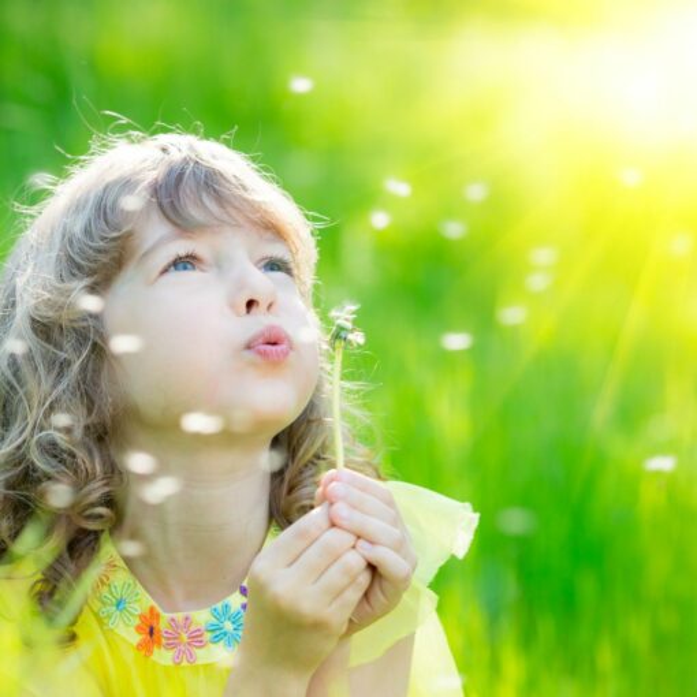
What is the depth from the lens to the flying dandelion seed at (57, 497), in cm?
225.2
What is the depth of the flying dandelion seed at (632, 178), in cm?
408.2
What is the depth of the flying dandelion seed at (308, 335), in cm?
200.4
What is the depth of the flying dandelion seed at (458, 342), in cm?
329.5
